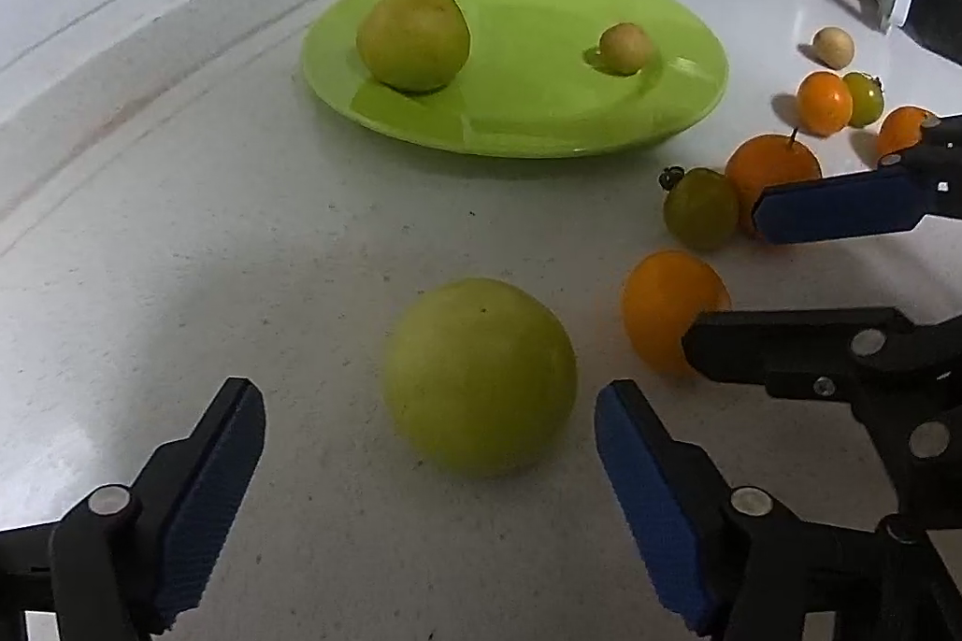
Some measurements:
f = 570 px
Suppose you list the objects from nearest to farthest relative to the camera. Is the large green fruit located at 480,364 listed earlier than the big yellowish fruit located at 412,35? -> Yes
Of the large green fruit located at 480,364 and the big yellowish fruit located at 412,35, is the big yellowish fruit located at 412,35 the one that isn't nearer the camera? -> Yes
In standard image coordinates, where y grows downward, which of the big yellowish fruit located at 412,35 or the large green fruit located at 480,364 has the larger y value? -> The large green fruit
